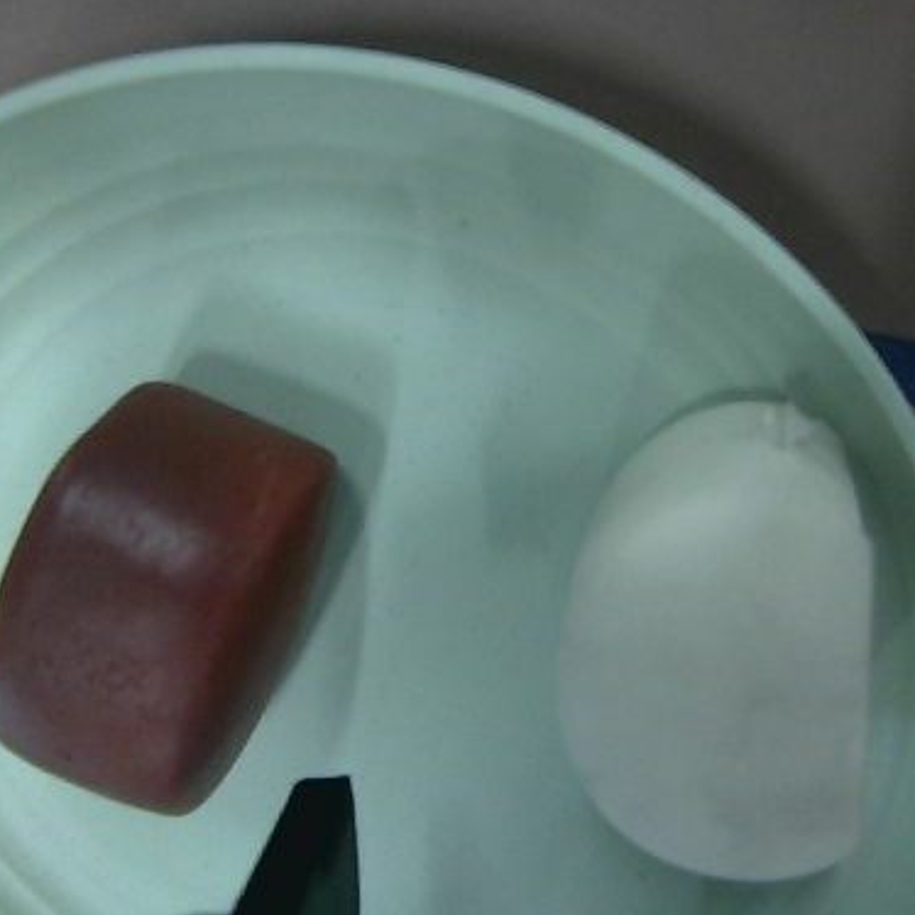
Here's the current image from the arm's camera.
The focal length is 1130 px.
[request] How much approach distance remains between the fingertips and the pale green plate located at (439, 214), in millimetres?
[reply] Approx. 18 millimetres.
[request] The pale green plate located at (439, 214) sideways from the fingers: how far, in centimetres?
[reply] Something like 3.2 centimetres to the left.
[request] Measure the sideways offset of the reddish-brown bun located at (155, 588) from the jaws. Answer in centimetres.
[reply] 6.8 centimetres to the left, approximately.
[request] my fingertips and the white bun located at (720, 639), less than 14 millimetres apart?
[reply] no
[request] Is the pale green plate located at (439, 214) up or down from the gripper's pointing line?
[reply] The gripper should go up.
